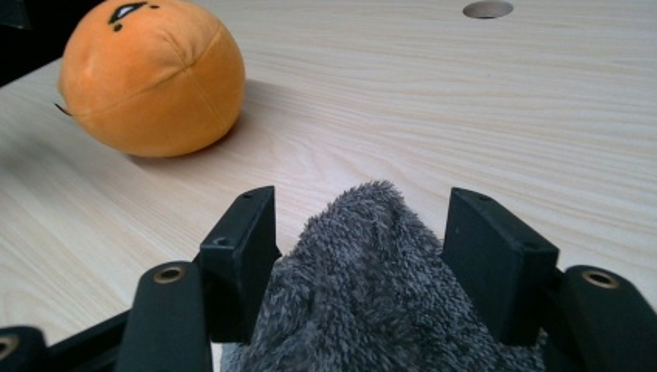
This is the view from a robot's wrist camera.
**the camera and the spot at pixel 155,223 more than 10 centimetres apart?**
yes

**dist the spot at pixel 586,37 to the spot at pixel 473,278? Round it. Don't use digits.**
thirty-one centimetres

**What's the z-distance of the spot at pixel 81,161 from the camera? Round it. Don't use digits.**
thirty centimetres

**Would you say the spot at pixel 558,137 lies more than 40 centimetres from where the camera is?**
no

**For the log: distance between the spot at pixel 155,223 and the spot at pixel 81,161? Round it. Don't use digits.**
fourteen centimetres

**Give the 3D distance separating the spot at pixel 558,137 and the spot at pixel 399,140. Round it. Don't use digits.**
ten centimetres

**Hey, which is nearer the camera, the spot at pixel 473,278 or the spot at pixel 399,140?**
the spot at pixel 473,278

